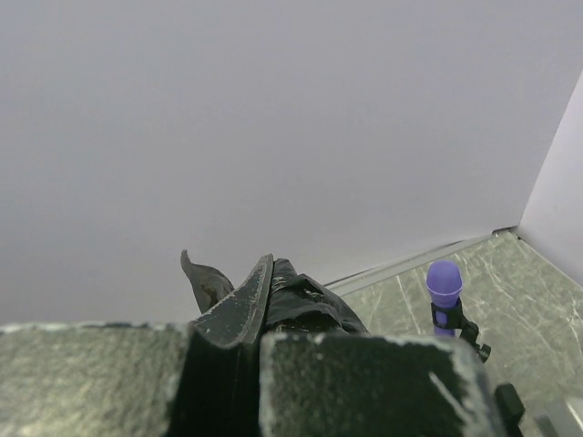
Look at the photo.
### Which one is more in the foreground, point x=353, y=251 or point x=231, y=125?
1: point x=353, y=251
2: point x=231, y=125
2

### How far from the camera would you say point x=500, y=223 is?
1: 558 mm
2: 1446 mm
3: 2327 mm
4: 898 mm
4

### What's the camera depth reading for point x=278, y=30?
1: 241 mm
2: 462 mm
2

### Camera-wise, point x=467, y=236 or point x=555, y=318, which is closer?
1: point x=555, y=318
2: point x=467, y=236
1

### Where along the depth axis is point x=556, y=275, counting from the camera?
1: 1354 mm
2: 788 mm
2

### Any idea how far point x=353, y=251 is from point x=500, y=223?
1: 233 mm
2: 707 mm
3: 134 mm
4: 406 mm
4

